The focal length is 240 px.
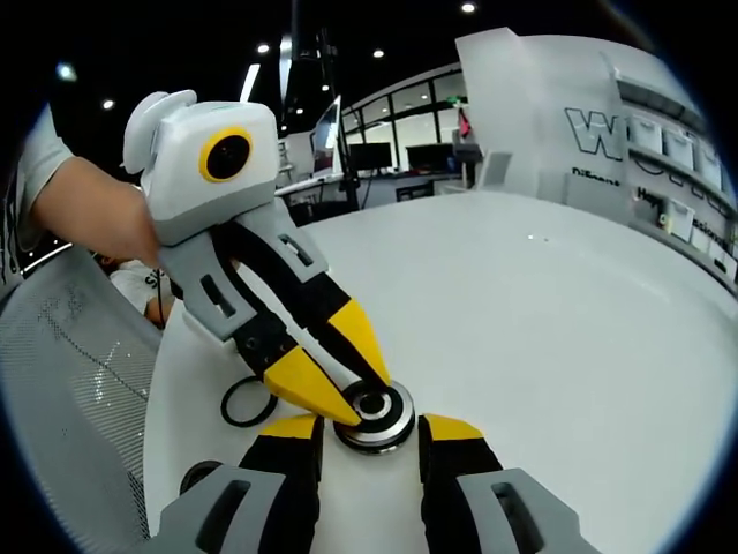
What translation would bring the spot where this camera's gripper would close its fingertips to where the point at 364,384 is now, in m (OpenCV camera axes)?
(-0.008, -0.012, 0.000)

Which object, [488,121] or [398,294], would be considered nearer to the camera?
[398,294]

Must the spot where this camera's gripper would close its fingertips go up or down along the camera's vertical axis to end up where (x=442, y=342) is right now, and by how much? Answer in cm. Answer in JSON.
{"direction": "up", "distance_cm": 2.5}

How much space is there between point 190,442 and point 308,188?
62.1 cm

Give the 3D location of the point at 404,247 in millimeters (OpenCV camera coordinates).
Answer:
(49, -68, 360)

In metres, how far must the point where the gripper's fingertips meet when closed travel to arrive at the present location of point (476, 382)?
0.065

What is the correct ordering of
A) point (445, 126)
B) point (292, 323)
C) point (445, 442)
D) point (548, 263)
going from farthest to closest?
point (445, 126)
point (548, 263)
point (292, 323)
point (445, 442)

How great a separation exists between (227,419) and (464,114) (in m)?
2.771

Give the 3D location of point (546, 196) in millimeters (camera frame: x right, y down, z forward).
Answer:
(1536, -847, 1623)

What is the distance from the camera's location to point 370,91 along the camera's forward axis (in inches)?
120.99

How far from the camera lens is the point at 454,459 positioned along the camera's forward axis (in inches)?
2.43

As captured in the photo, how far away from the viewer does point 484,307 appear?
20.6cm

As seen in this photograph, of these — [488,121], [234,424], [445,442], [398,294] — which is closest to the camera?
[445,442]

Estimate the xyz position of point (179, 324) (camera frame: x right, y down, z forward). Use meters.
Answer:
(-0.247, 0.041, 0.241)

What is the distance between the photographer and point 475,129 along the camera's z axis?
1.844m

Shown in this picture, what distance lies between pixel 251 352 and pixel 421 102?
408.1 cm

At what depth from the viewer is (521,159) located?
1640mm

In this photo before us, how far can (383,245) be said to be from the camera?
0.379 meters

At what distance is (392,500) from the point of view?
0.274ft

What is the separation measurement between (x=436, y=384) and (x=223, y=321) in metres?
0.126

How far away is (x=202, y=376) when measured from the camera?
0.163 meters

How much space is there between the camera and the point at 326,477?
0.097 meters

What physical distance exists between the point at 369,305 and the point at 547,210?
2.232 ft

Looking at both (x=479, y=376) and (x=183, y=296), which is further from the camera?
(x=479, y=376)

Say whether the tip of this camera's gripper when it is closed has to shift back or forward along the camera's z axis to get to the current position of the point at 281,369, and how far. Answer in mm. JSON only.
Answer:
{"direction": "back", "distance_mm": 31}

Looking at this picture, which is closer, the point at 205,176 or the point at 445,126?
the point at 205,176
